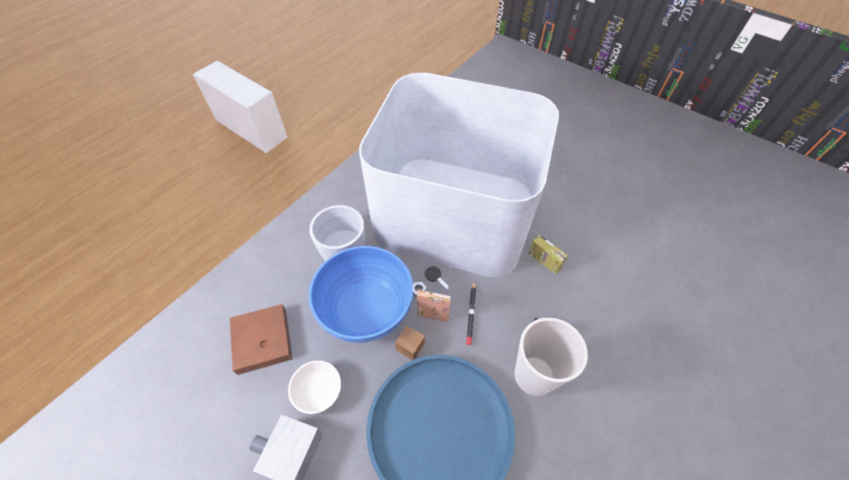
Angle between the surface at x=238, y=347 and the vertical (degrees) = 90
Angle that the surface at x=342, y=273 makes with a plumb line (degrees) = 34
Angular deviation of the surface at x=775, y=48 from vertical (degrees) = 0
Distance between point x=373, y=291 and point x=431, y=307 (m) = 0.096
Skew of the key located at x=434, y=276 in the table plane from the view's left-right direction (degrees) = 50
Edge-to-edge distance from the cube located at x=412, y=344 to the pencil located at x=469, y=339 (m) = 0.056
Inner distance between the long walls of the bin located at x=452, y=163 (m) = 0.201
